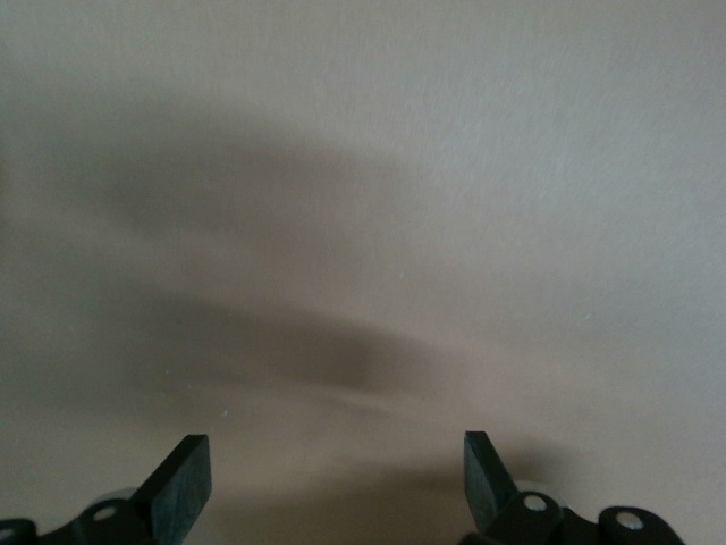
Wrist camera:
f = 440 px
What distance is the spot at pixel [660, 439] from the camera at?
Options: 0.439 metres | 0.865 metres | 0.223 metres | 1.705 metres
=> 0.223 metres
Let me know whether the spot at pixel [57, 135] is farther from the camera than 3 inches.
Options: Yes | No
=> Yes
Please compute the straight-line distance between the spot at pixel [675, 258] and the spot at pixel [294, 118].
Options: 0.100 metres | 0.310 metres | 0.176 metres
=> 0.176 metres
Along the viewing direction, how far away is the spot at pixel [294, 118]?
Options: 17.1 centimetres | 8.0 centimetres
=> 17.1 centimetres
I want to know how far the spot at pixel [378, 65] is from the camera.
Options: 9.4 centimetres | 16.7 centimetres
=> 16.7 centimetres
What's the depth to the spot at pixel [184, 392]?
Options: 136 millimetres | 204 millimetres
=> 204 millimetres
